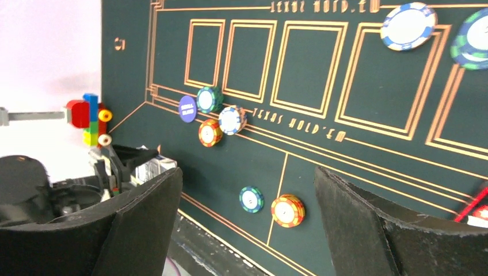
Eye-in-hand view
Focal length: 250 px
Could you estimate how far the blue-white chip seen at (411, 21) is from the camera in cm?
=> ~21.9 cm
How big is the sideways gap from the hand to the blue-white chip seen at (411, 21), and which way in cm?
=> right: 14.6 cm
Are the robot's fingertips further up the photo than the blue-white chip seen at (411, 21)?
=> no
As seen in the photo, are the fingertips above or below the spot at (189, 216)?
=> above
